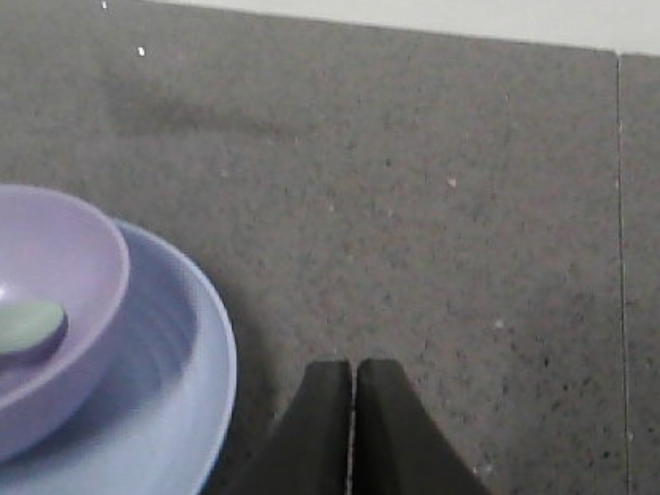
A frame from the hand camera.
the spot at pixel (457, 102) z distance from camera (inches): 20
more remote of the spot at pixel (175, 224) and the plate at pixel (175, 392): spot at pixel (175, 224)
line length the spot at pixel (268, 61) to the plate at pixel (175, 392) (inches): 12
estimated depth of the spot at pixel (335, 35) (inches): 23
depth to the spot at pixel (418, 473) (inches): 3
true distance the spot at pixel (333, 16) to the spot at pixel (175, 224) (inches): 10
